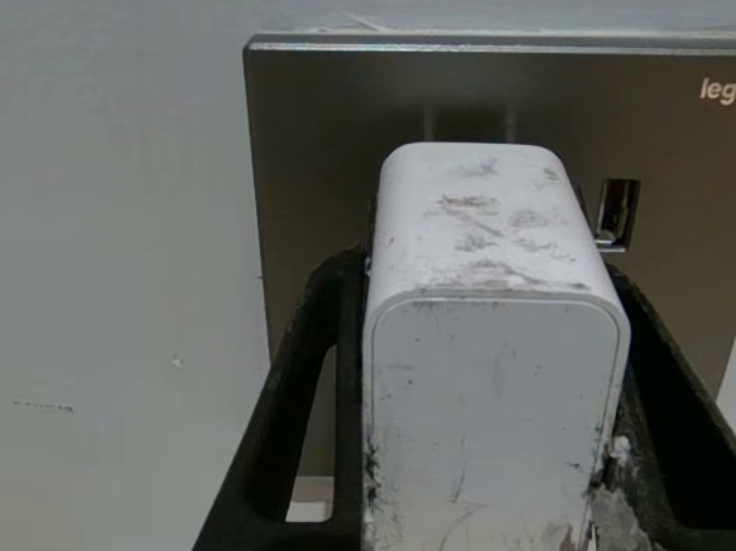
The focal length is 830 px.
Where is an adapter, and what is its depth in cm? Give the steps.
Location: (492, 380)
Endpoints: (363, 397), (618, 408)
Span in pixels = √((618 - 363)² + (408 - 397)²) = 255 px
True span ≈ 3.0 cm
Depth = focal length · true span / span in pixels = 830 · 3.0 / 255 = 9.8 cm
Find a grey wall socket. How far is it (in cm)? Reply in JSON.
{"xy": [726, 177], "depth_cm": 14.1}
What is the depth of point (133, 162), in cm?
14.4
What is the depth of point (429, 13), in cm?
13.3
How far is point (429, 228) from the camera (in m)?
0.10
